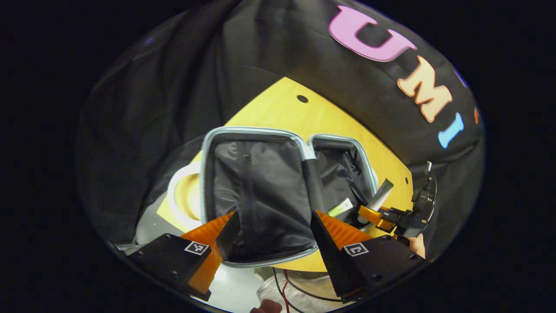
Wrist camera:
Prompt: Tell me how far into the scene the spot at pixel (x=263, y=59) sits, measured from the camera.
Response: About 502 mm.

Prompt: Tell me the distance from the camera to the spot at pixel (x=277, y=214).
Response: About 237 mm.

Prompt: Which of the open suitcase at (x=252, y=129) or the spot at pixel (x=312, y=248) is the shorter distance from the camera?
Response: The spot at pixel (x=312, y=248).

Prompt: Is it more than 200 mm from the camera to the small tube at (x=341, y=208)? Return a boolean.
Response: True

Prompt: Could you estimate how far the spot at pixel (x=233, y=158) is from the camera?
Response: About 267 mm.

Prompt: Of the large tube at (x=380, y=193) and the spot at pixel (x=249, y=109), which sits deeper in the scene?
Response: The spot at pixel (x=249, y=109).

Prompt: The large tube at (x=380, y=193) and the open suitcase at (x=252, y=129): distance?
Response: About 359 mm.

